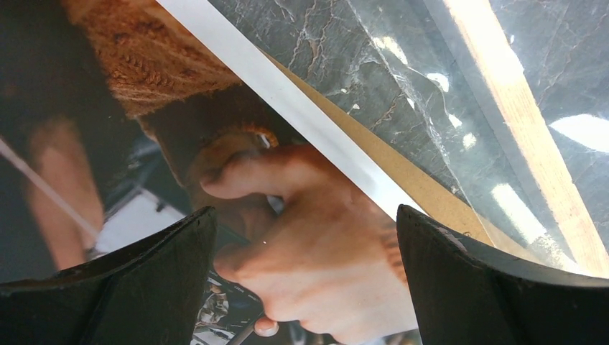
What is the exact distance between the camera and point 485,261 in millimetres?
80

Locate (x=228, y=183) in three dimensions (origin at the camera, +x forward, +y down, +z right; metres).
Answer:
(0.176, 0.006, -0.046)

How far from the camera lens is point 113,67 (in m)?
0.154

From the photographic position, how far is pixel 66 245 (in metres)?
0.196

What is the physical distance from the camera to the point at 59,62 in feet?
0.506

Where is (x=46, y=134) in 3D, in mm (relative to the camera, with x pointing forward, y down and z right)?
(169, -21, -145)

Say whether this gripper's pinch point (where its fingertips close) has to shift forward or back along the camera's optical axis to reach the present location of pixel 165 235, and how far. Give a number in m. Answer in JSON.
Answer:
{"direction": "back", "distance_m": 0.046}

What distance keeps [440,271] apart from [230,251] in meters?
0.132

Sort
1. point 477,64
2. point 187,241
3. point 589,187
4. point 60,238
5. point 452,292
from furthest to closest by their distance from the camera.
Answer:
point 60,238 > point 589,187 > point 477,64 > point 187,241 > point 452,292

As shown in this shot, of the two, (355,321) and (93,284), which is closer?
(93,284)

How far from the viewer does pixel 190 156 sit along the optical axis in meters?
0.170

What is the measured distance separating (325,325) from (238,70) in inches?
6.77

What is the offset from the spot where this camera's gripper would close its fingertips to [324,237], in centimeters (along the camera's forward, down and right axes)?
(3.6, 2.0, 1.1)

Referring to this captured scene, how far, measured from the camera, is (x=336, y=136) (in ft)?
0.535

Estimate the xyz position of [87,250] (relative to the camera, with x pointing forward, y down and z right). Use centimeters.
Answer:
(19.7, 4.9, -14.2)

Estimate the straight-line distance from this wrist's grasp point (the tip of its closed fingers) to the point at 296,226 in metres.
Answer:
0.037

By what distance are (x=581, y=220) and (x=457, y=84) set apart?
114 millimetres

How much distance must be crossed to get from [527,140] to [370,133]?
0.084 metres

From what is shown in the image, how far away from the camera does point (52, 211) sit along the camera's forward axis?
18.7 centimetres

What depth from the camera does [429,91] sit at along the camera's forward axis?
157 mm

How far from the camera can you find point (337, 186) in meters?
0.173

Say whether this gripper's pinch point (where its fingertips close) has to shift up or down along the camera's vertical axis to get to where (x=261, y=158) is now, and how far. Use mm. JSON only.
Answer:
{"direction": "up", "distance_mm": 27}

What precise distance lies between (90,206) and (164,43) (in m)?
0.109

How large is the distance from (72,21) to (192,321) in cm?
14.9

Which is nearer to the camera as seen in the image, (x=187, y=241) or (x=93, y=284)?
(x=93, y=284)

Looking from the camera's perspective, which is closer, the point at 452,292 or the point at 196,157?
the point at 452,292

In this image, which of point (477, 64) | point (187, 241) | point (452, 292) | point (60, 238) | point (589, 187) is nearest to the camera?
point (452, 292)
